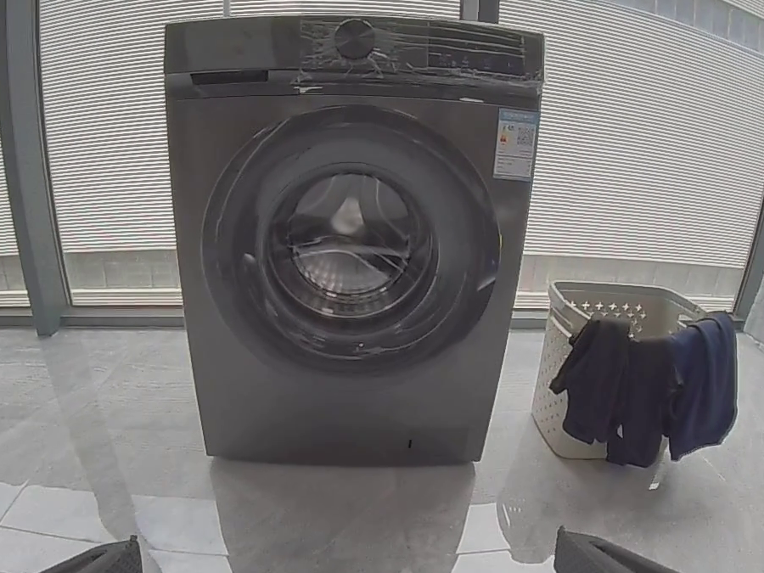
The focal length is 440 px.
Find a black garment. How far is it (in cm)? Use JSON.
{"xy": [590, 376], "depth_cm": 77.1}
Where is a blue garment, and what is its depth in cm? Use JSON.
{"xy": [704, 349], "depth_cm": 74.7}
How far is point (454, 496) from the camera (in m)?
0.85
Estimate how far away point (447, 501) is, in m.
0.83
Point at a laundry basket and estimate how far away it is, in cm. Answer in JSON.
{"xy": [653, 312], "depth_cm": 100.7}
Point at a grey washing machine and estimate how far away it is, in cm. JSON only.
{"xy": [347, 159], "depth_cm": 65.7}
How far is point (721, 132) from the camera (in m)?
1.34
